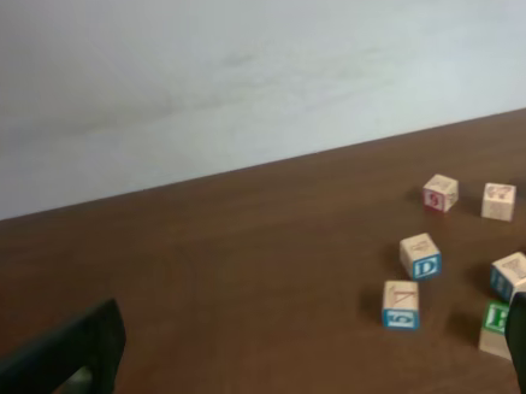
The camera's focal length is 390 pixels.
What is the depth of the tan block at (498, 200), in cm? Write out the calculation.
Physical span ≈ 3.8 cm
Endpoints: (496, 218), (501, 184)
Span in pixels = √((501 − 496)² + (218 − 184)²) = 34 px
Depth = focal length × physical span ÷ span in pixels = 390 × 3.8 ÷ 34 = 43.6 cm
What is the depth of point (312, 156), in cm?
62.4
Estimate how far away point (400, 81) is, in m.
0.581
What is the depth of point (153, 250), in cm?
50.5
